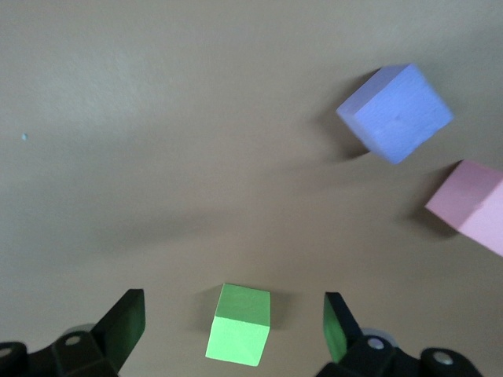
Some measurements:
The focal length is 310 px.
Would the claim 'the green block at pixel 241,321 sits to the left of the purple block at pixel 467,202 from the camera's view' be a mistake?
no
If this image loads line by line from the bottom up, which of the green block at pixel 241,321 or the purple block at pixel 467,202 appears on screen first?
the green block
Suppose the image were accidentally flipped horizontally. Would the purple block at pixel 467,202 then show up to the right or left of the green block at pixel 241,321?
left
